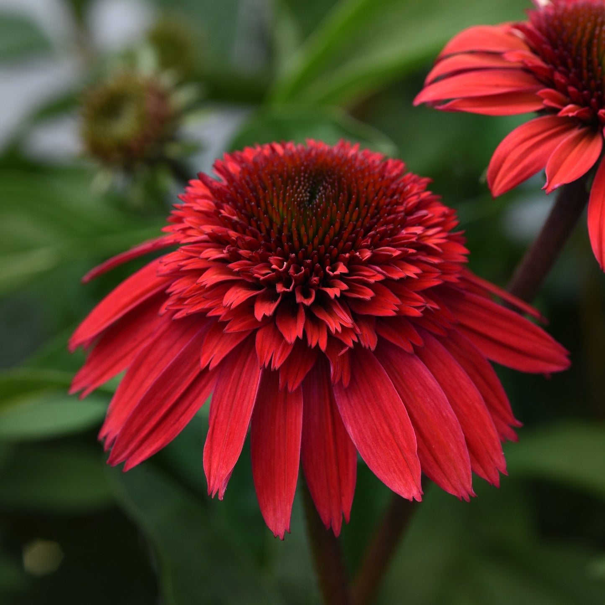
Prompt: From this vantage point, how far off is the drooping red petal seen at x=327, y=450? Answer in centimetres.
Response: 17.0 centimetres

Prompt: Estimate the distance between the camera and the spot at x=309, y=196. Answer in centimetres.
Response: 19.0 centimetres

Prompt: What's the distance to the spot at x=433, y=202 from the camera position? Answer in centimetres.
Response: 19.3 centimetres

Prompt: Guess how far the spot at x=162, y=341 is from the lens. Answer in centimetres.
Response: 18.2 centimetres

